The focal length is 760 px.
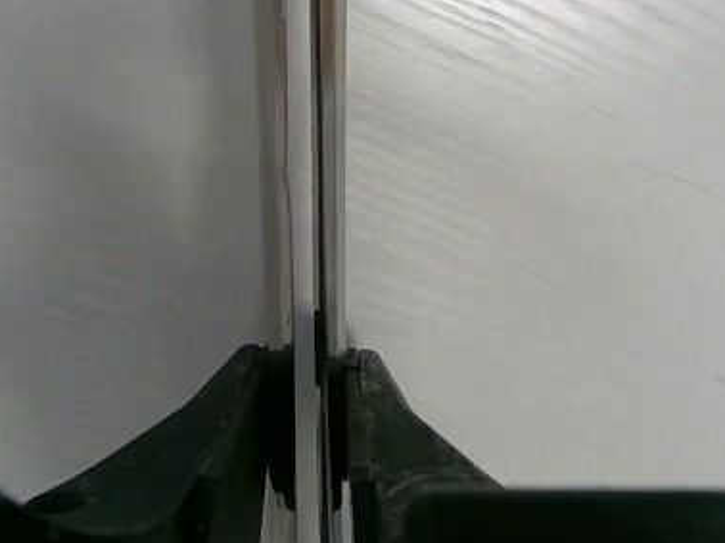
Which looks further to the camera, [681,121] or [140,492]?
[681,121]

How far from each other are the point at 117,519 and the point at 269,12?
9.1 cm

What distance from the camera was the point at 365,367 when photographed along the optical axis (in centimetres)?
13.0

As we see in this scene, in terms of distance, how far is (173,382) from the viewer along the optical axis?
0.154 metres

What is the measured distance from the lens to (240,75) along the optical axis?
132 millimetres

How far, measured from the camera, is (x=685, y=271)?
0.543 ft

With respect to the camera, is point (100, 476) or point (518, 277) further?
point (518, 277)

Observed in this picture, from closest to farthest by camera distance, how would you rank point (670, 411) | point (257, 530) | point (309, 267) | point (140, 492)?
point (140, 492), point (257, 530), point (309, 267), point (670, 411)

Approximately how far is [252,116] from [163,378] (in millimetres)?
57

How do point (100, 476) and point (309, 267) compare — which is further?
point (309, 267)

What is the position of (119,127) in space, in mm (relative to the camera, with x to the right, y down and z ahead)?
(-43, -25, 132)

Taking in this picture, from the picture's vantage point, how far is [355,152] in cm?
14.1

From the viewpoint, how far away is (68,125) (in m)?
0.130

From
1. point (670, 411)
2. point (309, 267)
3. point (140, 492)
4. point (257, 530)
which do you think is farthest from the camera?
point (670, 411)

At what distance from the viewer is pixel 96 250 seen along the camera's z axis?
0.459 feet

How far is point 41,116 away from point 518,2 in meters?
0.087

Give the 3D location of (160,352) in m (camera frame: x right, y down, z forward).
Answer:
(-0.041, 0.016, 0.150)

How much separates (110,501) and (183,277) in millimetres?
76

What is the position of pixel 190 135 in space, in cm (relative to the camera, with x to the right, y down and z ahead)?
(-3.1, -2.4, 13.5)

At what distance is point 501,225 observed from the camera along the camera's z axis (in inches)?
6.03

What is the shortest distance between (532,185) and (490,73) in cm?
2.4

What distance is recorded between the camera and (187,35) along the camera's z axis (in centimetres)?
12.8
